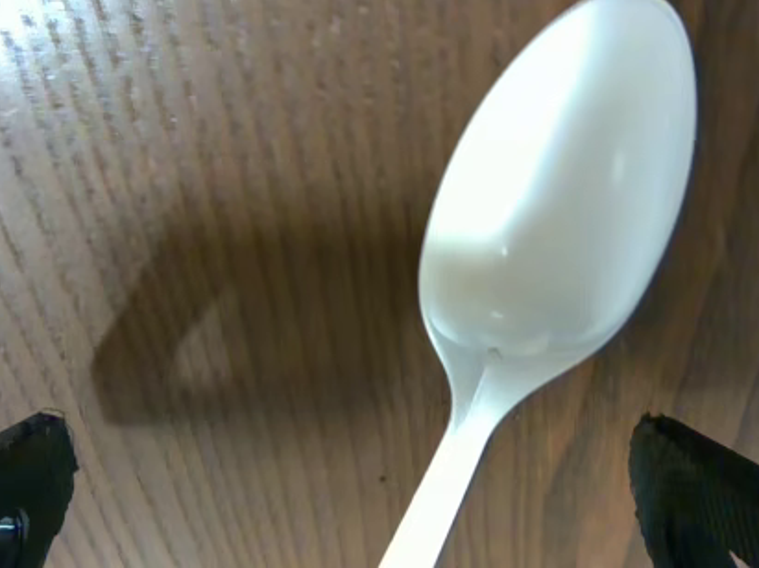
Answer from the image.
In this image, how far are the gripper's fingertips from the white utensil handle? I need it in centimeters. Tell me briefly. It's 4.3 cm.
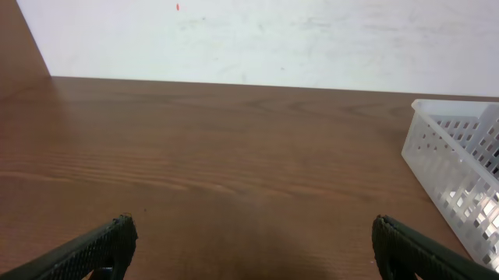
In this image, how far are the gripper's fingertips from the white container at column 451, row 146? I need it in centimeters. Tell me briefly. It's 28.7 cm.
